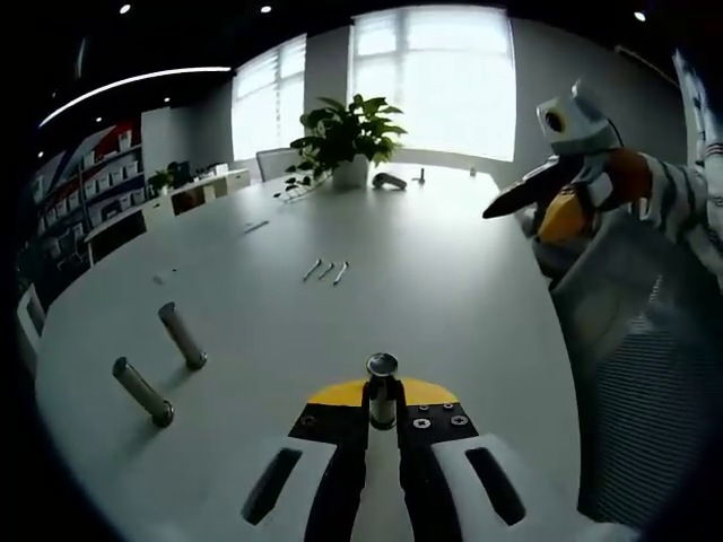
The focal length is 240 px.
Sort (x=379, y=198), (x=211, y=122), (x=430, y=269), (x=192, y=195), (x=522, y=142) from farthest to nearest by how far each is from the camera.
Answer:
(x=211, y=122), (x=192, y=195), (x=522, y=142), (x=379, y=198), (x=430, y=269)

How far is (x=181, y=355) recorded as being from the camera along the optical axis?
0.568 feet

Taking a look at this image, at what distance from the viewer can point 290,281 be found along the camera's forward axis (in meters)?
0.296

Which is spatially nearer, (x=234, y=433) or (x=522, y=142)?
(x=234, y=433)

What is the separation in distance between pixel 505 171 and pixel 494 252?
2151mm

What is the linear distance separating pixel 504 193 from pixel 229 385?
33.8 cm

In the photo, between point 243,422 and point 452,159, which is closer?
point 243,422

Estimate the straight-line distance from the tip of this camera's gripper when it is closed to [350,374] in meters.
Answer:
0.073

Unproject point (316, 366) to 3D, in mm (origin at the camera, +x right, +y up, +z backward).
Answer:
(-52, -75, -186)

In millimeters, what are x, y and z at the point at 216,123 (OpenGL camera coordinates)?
(-3097, 2911, -3068)

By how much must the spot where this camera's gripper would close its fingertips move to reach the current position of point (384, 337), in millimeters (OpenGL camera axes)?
(2, 2, -103)

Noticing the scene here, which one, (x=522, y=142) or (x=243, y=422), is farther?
(x=522, y=142)

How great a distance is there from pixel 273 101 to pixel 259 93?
423 millimetres

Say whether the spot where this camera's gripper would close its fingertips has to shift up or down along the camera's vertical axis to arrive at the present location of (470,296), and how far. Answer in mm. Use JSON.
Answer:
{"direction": "up", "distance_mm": 34}

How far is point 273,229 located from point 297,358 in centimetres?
35.4

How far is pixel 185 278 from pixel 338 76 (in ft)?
9.385

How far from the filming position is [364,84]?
203.4 centimetres

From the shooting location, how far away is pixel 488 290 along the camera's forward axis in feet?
0.928

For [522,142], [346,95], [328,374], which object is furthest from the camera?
[346,95]

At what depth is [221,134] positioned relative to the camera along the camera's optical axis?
123.83 inches

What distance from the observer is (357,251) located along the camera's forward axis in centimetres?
37.2

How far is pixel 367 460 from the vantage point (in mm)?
119

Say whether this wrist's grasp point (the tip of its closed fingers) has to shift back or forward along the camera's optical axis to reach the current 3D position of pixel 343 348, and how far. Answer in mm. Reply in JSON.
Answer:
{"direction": "forward", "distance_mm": 89}

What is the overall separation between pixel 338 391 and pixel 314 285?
0.210m

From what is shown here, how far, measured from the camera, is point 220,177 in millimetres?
2376

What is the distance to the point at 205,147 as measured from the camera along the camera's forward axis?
3.422 metres

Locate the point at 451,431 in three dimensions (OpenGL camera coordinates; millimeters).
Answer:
(24, -51, -64)
